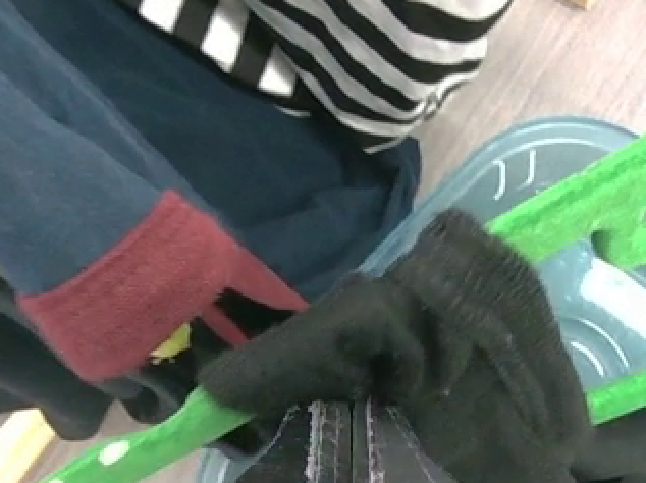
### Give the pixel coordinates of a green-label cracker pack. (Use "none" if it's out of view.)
none

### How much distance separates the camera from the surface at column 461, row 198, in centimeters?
49.1 cm

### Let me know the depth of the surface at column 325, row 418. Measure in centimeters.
11.7 cm

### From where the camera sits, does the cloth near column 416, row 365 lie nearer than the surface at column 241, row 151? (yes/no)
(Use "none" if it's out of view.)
yes

